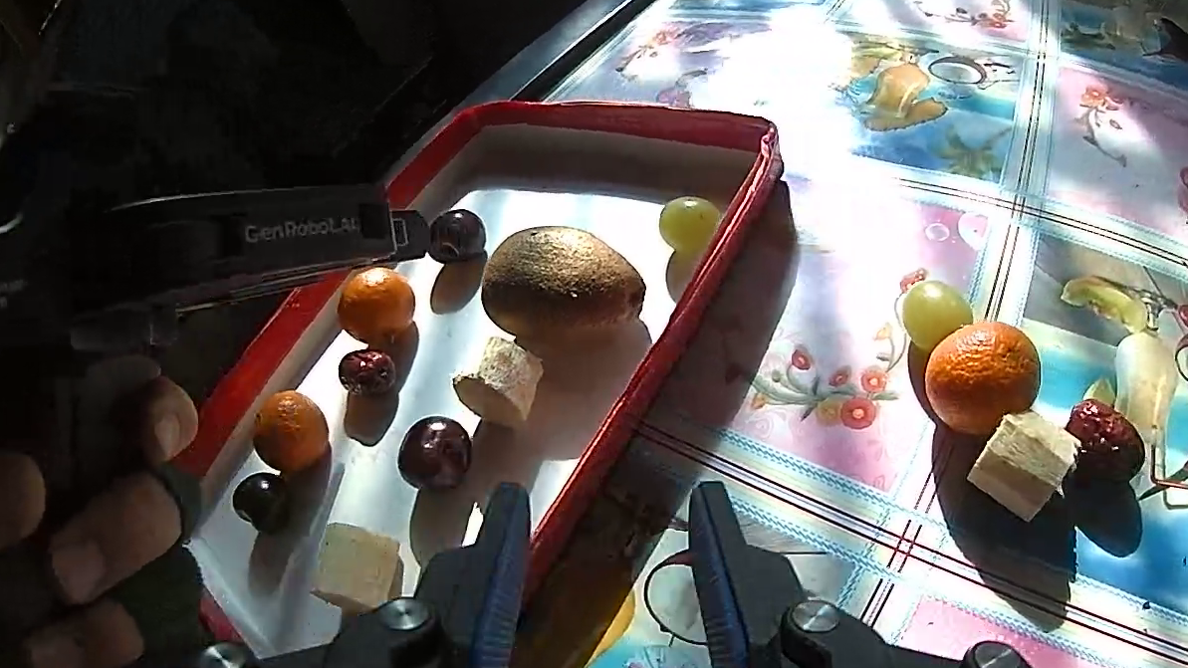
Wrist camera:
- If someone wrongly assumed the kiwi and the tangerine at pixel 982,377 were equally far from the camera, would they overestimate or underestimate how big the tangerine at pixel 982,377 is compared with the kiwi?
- Overestimate
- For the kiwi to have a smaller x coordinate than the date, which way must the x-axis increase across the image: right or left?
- Right
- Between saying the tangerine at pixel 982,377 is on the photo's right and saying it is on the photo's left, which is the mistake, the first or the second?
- The second
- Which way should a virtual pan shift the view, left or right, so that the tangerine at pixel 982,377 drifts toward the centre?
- Right
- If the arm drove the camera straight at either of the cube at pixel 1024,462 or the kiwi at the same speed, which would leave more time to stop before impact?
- The kiwi
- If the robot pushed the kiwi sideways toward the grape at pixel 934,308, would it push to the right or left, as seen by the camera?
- Right
